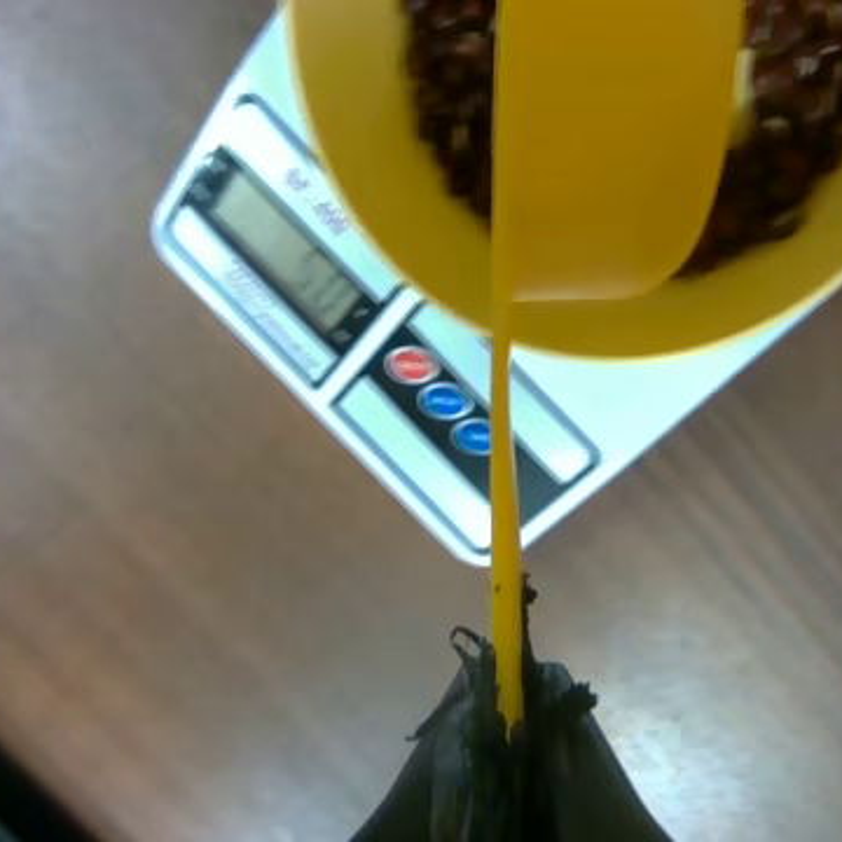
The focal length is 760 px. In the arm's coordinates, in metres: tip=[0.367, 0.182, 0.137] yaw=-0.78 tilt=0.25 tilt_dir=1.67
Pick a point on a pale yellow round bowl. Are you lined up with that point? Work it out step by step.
Pale yellow round bowl: at (653, 319)
Where the gripper would land: (613, 430)
Gap right in the picture ~ 0.012 m
Gap up in the picture ~ 0.037 m
Picture right, in the arm's axes = (cos(yaw), sin(yaw)) = (cos(-0.78), sin(-0.78)) = (0.711, -0.703)
Picture up, in the arm's axes = (-sin(yaw), cos(yaw)) = (0.703, 0.711)
Move = gap right * picture right + gap up * picture up = 0.012 * (0.711, -0.703) + 0.037 * (0.703, 0.711) = (0.035, 0.018) m
New position = tip + move = (0.367, 0.182) + (0.035, 0.018) = (0.402, 0.200) m
Length of the move = sqrt(0.035**2 + 0.018**2) = 0.039 m
Lined up (within 0.02 m)? 0.039 >= 0.02, so no
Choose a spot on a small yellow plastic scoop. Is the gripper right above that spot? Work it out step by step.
Small yellow plastic scoop: at (611, 66)
Where the gripper would land: (613, 430)
Gap right in the picture ~ 0.003 m
Gap up in the picture ~ 0.083 m
Picture right, in the arm's axes = (cos(yaw), sin(yaw)) = (cos(-0.78), sin(-0.78)) = (0.711, -0.703)
Picture up, in the arm's axes = (-sin(yaw), cos(yaw)) = (0.703, 0.711)
Move = gap right * picture right + gap up * picture up = 0.003 * (0.711, -0.703) + 0.083 * (0.703, 0.711) = (0.060, 0.057) m
New position = tip + move = (0.367, 0.182) + (0.060, 0.057) = (0.427, 0.239) m
Length of the move = sqrt(0.060**2 + 0.057**2) = 0.083 m
Lined up (within 0.02 m)? 0.083 >= 0.02, so no
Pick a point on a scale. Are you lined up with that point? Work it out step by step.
Scale: at (377, 359)
Where the gripper would land: (613, 430)
Gap right in the picture ~ -0.071 m
Gap up in the picture ~ 0.016 m
Picture right, in the arm's axes = (cos(yaw), sin(yaw)) = (cos(-0.78), sin(-0.78)) = (0.711, -0.703)
Picture up, in the arm's axes = (-sin(yaw), cos(yaw)) = (0.703, 0.711)
Move = gap right * picture right + gap up * picture up = -0.071 * (0.711, -0.703) + 0.016 * (0.703, 0.711) = (-0.039, 0.061) m
New position = tip + move = (0.367, 0.182) + (-0.039, 0.061) = (0.328, 0.243) m
Length of the move = sqrt((-0.039)**2 + 0.061**2) = 0.072 m
Lined up (within 0.02 m)? 0.072 >= 0.02, so no
